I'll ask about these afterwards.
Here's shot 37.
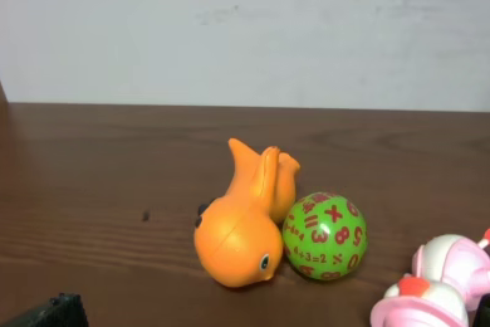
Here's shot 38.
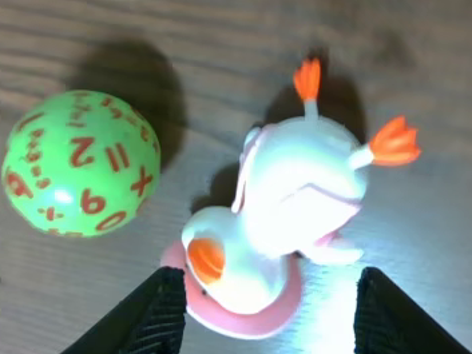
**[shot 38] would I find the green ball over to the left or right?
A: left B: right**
A

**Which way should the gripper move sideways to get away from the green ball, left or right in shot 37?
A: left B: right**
A

